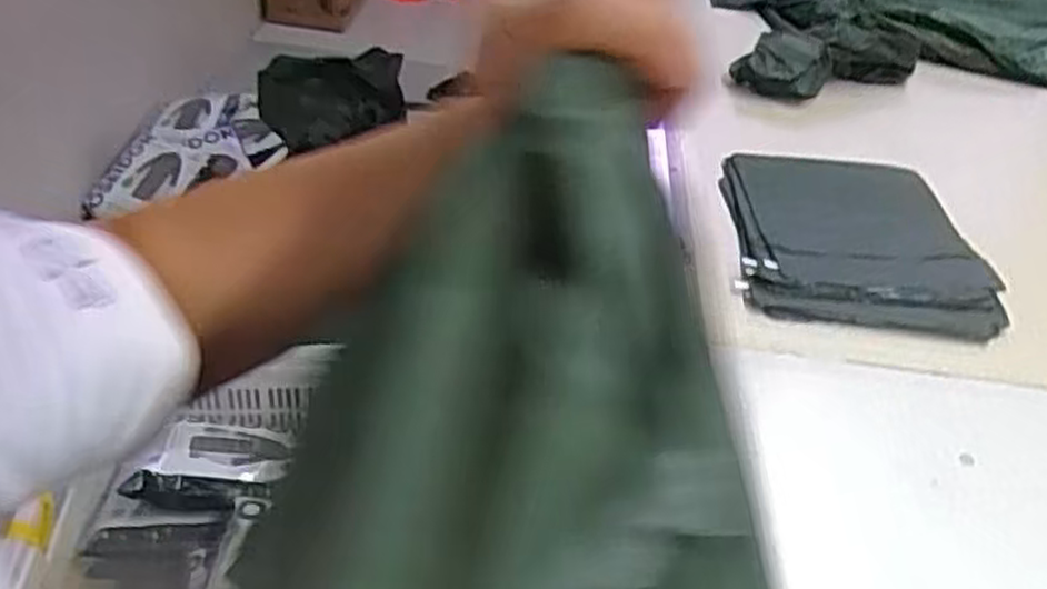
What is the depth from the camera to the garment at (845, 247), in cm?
109.4
